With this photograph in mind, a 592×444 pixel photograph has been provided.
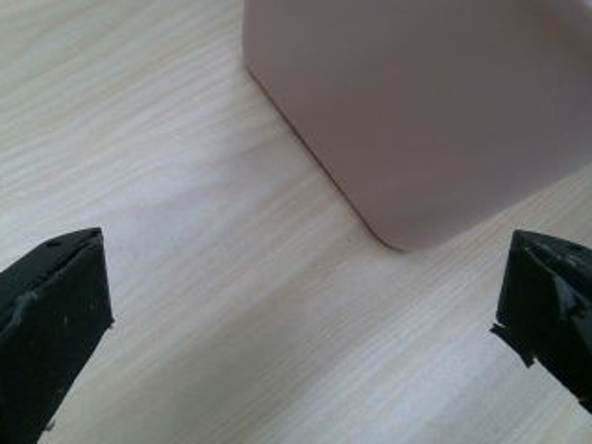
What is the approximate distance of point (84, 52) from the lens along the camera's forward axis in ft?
0.665

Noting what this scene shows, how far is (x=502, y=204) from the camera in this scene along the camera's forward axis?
13.2 centimetres

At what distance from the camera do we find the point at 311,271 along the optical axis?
18.3 centimetres

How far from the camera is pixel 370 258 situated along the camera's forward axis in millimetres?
191

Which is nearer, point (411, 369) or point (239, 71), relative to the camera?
point (411, 369)

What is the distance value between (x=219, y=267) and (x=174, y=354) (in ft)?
0.133

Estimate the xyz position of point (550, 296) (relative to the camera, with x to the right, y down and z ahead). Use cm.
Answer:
(4.8, 1.4, 7.9)

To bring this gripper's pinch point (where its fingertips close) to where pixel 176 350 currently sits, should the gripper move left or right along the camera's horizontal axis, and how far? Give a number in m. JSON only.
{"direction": "left", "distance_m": 0.050}

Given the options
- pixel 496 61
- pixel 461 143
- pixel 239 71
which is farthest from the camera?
pixel 239 71

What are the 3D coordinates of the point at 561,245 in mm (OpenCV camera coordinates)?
(52, 5, 82)

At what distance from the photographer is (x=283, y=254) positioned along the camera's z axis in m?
0.184

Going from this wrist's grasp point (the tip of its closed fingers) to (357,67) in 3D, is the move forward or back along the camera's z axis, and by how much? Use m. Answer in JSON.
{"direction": "forward", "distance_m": 0.029}

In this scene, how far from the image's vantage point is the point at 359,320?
0.588 ft

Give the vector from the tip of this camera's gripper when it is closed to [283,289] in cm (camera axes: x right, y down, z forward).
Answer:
(-0.7, 2.2, 6.4)

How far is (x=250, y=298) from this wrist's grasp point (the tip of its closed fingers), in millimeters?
68

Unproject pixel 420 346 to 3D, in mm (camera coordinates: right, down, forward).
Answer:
(54, 55, 181)

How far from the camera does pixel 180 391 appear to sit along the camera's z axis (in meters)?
0.155

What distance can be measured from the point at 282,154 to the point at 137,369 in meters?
0.118

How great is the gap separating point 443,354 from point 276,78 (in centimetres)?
14.7

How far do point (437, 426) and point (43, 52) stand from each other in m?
0.258

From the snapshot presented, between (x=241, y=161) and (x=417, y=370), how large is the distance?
124 millimetres

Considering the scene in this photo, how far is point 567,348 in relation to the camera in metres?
0.075

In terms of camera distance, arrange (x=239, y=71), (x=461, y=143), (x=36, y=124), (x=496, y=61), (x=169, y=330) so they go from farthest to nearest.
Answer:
(x=239, y=71) > (x=36, y=124) > (x=169, y=330) > (x=461, y=143) > (x=496, y=61)

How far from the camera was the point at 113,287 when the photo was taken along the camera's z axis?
0.164 metres

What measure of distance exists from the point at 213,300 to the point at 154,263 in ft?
0.100

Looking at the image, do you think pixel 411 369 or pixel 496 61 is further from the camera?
pixel 411 369

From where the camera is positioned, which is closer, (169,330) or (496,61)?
(496,61)
